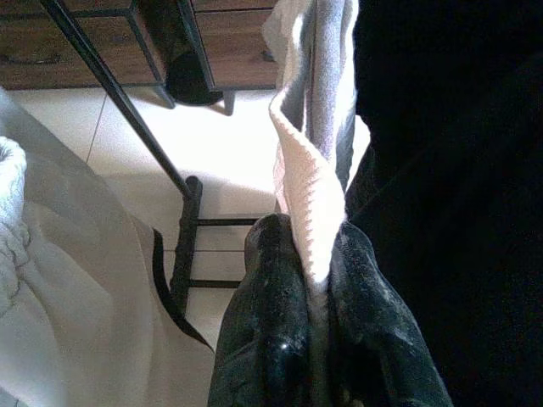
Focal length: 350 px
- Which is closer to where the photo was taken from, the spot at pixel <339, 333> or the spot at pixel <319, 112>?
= spot at pixel <339, 333>
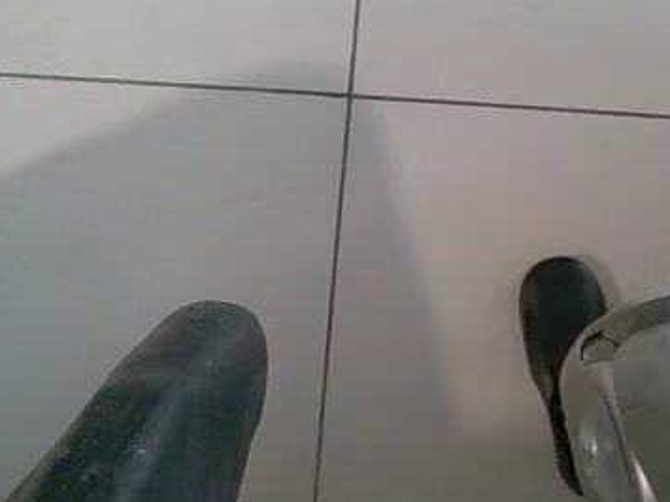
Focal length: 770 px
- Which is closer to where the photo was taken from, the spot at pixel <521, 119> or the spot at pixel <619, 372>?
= spot at pixel <619, 372>
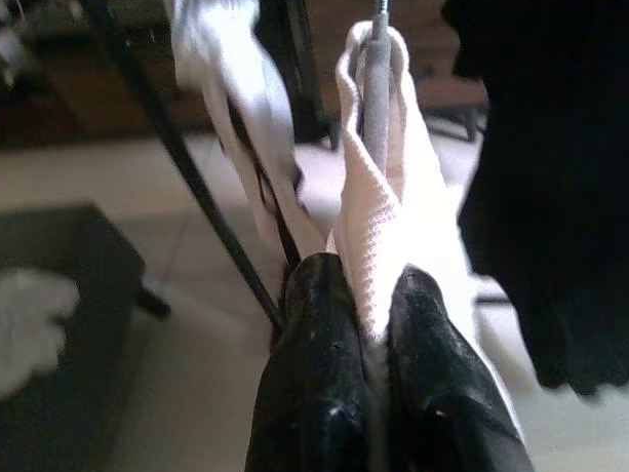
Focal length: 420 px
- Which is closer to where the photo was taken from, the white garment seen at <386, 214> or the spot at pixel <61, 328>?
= white garment seen at <386, 214>
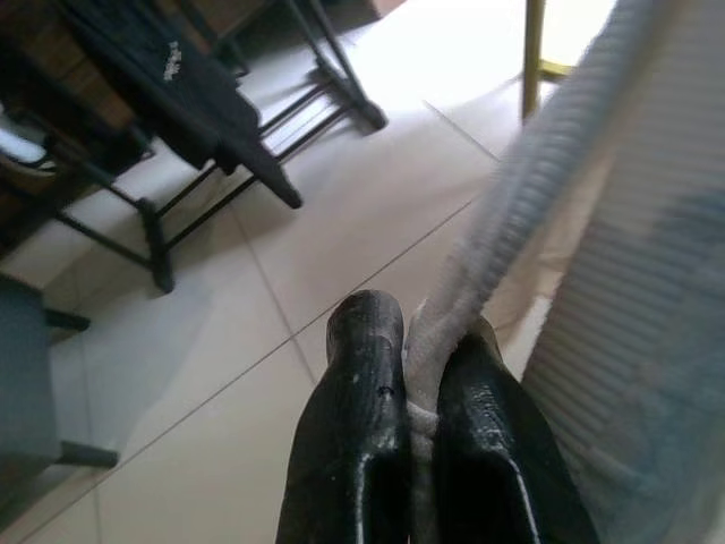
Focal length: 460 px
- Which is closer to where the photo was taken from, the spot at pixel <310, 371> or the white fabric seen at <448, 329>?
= white fabric seen at <448, 329>
